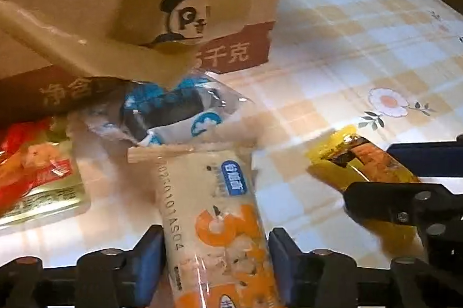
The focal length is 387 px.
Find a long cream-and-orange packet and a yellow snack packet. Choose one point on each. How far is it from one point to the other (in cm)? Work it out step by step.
Long cream-and-orange packet: at (208, 197), depth ~ 14.1 cm
Yellow snack packet: at (353, 155), depth ~ 18.7 cm
Difference in the image plane ~ 7.3 cm
Depth difference = 18.7 - 14.1 = 4.6 cm
Straight-line distance = sqrt(difference in the image plane**2 + depth difference**2) = sqrt(7.3**2 + 4.6**2) = 8.6 cm
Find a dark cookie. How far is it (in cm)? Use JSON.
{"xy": [167, 109], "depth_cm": 18.1}
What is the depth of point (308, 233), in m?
0.169
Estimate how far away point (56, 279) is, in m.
0.086
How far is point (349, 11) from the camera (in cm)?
32.0
